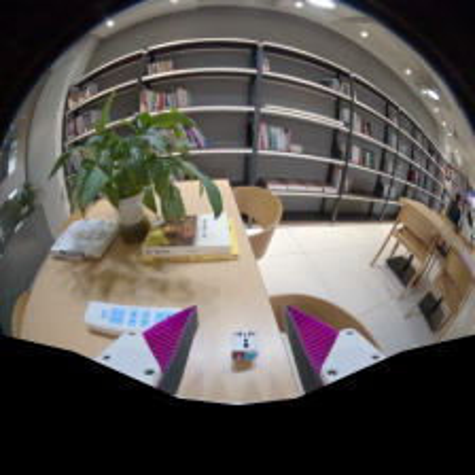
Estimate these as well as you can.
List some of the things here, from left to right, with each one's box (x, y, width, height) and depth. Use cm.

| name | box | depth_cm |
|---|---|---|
| wooden table | [21, 180, 278, 223] | 33.5 |
| green potted plant | [49, 91, 174, 153] | 24.5 |
| white power strip | [85, 301, 97, 34] | 23.1 |
| yellow book | [140, 218, 100, 45] | 42.1 |
| white book | [142, 212, 89, 45] | 43.2 |
| wooden chair | [233, 187, 49, 74] | 88.3 |
| wooden chair | [269, 295, 113, 55] | 31.5 |

